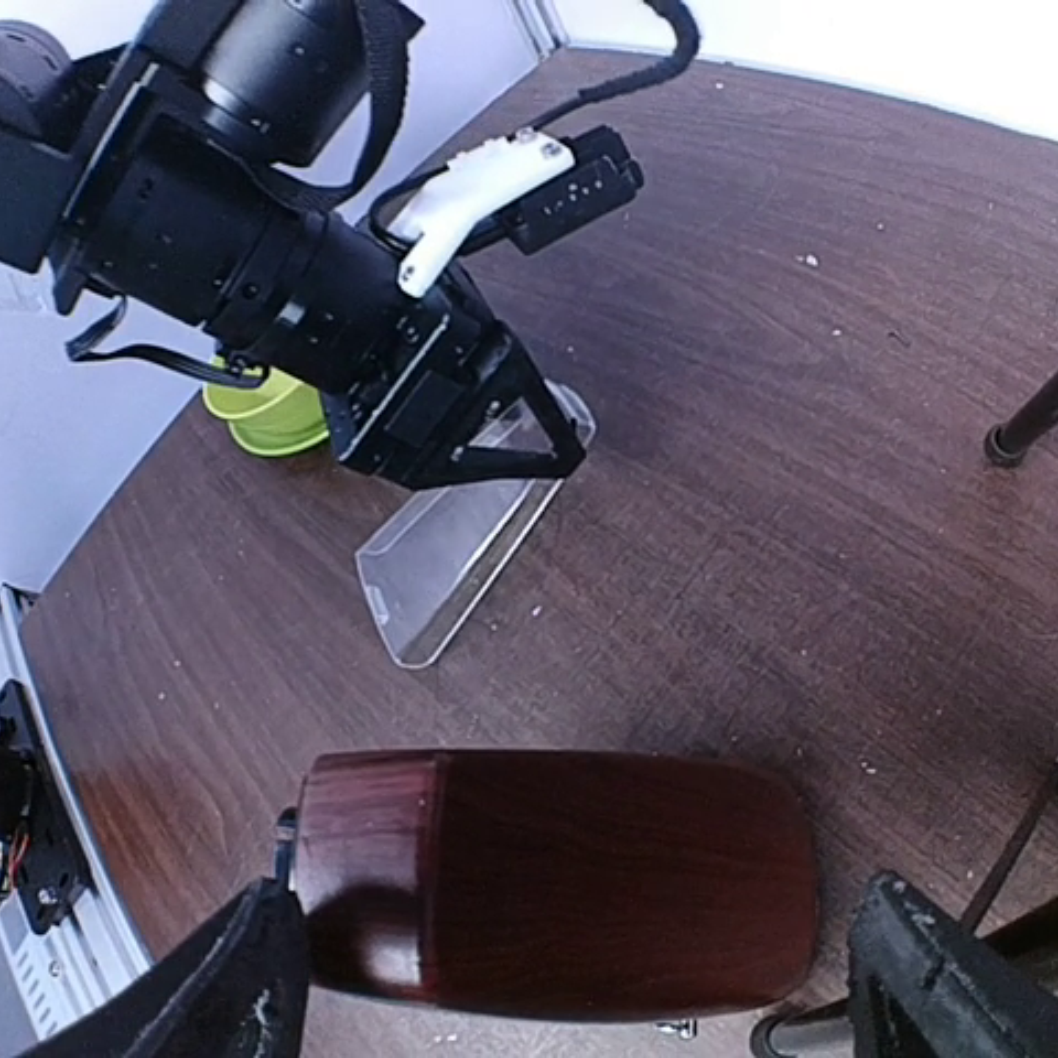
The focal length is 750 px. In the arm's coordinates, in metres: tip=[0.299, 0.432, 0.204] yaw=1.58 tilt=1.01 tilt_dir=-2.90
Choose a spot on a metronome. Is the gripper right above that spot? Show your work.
Metronome: at (552, 873)
Going straight down, the gripper lands at: (635, 926)
Offset right in the picture ~ -0.008 m
Offset up in the picture ~ 0.009 m
Picture right, in the arm's axes = (cos(yaw), sin(yaw)) = (cos(1.58), sin(1.58)) = (-0.009, 1.000)
Picture up, in the arm's axes = (-sin(yaw), cos(yaw)) = (-1.000, -0.009)
Move = offset right * picture right + offset up * picture up = -0.008 * (-0.009, 1.000) + 0.009 * (-1.000, -0.009) = (-0.009, -0.008) m
New position = tip + move = (0.299, 0.432) + (-0.009, -0.008) = (0.290, 0.424) m
Length of the move = sqrt((-0.009)**2 + (-0.008)**2) = 0.012 m
Lined up (within 0.02 m)? 0.012 < 0.02, so yes
